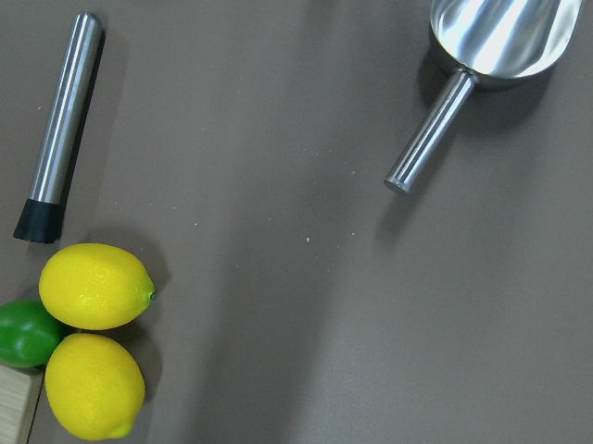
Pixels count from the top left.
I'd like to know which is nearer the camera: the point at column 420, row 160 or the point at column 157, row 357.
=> The point at column 420, row 160 sits closer.
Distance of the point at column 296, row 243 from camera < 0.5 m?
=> Yes.
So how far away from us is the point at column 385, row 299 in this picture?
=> Somewhere near 0.338 m.
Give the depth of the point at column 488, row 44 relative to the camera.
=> 0.304 m or so.
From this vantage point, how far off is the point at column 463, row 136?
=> Somewhere near 0.334 m.
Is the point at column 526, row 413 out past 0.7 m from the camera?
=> No.
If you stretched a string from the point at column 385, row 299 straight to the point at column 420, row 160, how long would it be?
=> Estimated: 0.116 m.
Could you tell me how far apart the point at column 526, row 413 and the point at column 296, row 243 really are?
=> They're about 0.214 m apart.
